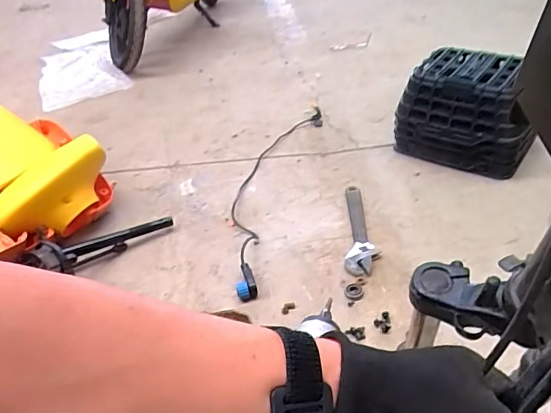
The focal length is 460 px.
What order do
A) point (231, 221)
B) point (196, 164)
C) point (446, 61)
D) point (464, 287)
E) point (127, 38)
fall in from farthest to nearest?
1. point (127, 38)
2. point (196, 164)
3. point (446, 61)
4. point (231, 221)
5. point (464, 287)

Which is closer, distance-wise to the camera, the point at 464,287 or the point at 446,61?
the point at 464,287

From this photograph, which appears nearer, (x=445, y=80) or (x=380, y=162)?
(x=445, y=80)

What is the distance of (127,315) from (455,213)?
0.914 meters

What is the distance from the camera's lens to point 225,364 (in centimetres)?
22.9

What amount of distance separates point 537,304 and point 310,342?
17.2 centimetres

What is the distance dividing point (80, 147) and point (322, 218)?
58.8 centimetres

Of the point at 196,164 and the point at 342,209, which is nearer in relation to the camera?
the point at 342,209

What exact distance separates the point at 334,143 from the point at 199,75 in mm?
820

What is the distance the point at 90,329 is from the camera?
19.9 cm

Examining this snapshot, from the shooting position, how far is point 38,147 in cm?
113.5

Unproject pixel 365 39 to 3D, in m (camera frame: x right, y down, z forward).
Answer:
(0.411, -0.761, 2.074)

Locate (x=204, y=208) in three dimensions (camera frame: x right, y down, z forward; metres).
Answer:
(-0.174, 0.004, 1.121)

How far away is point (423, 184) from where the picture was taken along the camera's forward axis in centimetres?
110.7

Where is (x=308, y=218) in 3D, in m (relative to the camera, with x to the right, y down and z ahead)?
(0.077, 0.027, 1.056)

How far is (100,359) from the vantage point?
19.8 cm

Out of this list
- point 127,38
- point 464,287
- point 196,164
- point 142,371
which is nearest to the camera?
point 142,371

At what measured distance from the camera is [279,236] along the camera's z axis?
1019 mm

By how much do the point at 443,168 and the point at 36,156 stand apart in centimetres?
100.4

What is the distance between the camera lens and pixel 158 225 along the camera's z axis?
1.063 metres

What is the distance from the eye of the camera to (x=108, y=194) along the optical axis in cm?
113.5

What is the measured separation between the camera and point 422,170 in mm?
1162

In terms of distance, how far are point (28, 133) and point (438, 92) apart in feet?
3.401
